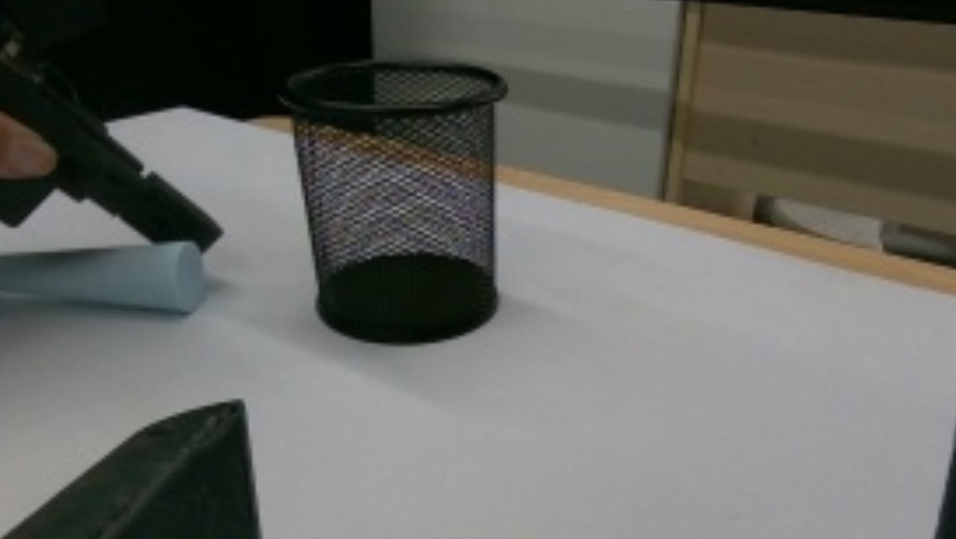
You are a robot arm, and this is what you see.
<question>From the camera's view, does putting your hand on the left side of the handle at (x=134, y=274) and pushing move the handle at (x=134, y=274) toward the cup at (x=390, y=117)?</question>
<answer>yes</answer>
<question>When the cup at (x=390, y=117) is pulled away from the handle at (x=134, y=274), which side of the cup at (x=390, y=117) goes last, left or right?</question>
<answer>left</answer>
